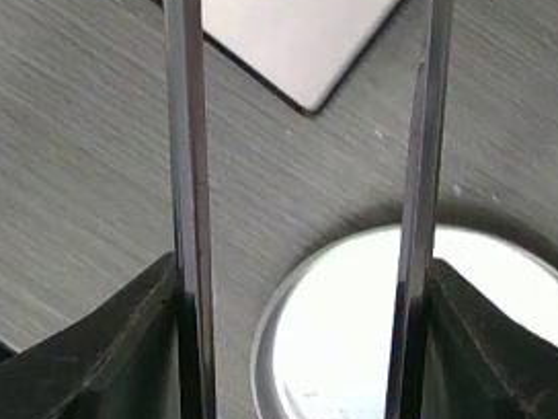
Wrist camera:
Question: Can you tell how far the point at (495, 413) is from the camera in meters?
Answer: 0.078 meters

Question: Who is nearer to the camera, the point at (472, 333) or the point at (277, 352)?
Answer: the point at (472, 333)

Question: Range to the point at (495, 134) in meters?
Answer: 0.274 meters

